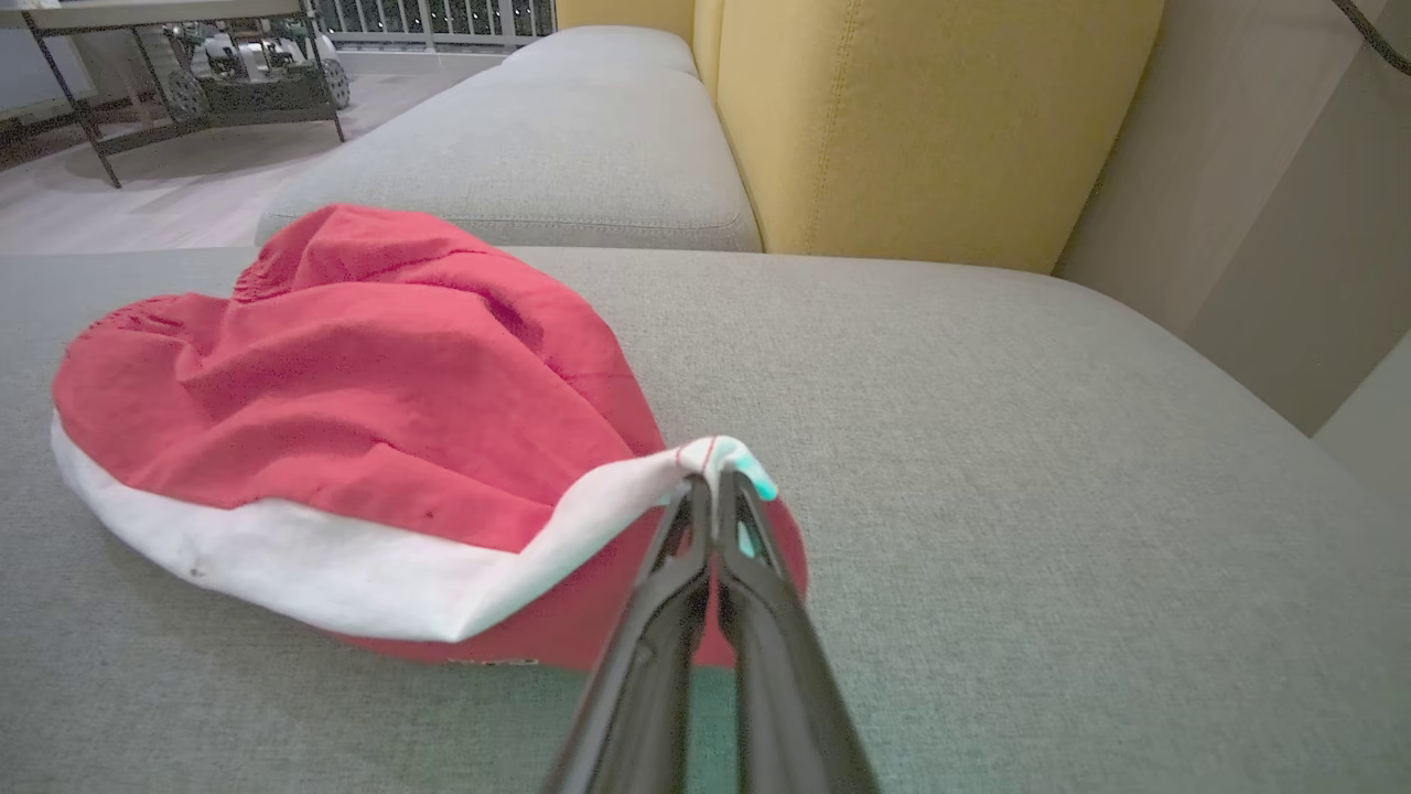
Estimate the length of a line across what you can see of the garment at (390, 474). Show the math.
True size ≈ 12.9 cm
Endpoints: (312, 624), (506, 255)
Size in the image = √((506 − 312)² + (624 − 255)²) = 417 px
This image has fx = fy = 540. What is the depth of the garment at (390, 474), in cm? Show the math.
Distance = focal length × true size / size in the image = 540 × 12.9 / 417 = 16.7 cm
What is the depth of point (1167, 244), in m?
0.471
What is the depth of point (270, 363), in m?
0.170
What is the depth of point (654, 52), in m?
1.619
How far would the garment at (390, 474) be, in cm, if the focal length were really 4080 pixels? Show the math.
Distance = focal length × true size / size in the image = 4080 × 12.9 / 417 = 126.2 cm
